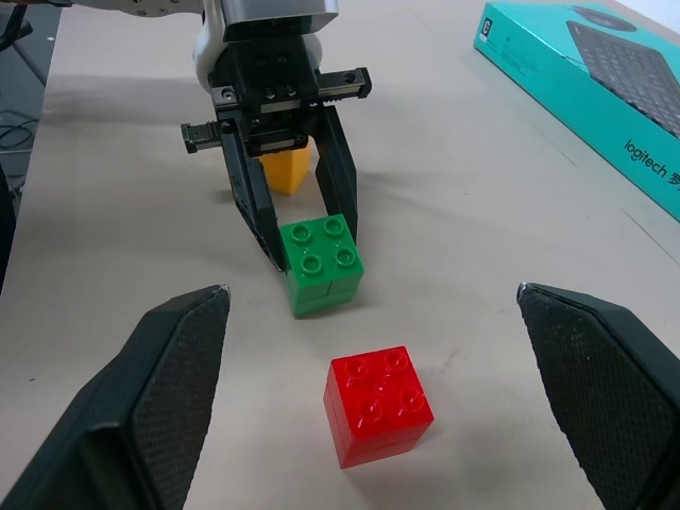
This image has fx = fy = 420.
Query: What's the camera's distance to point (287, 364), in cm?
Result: 18.4 cm
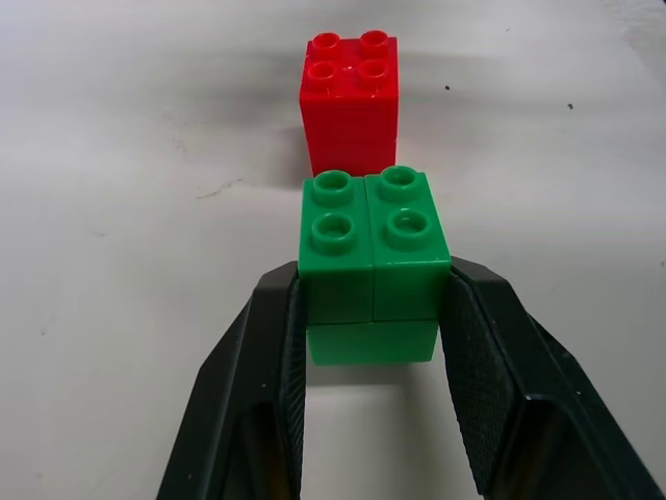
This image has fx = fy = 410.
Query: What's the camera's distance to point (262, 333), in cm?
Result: 6.8 cm
